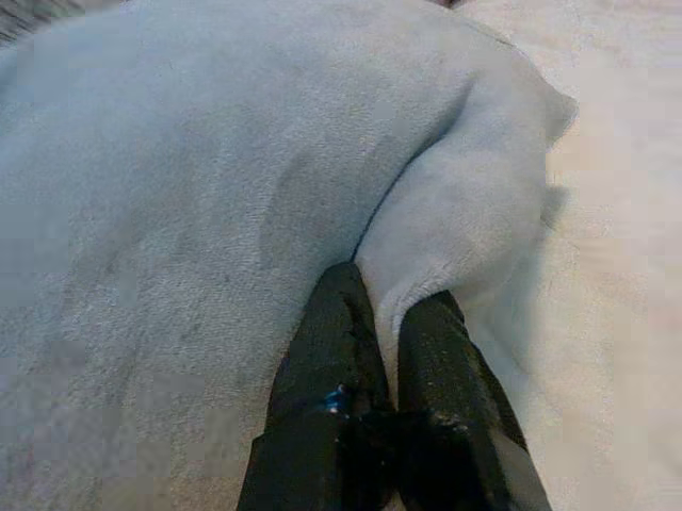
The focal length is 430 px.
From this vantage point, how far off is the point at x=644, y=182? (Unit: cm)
31.4 centimeters.
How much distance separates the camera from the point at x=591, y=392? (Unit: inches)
8.4 inches.
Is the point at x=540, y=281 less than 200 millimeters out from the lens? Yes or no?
No.
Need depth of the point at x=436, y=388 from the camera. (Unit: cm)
6.2 centimeters.
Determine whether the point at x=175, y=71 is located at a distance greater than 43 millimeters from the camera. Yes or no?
Yes.
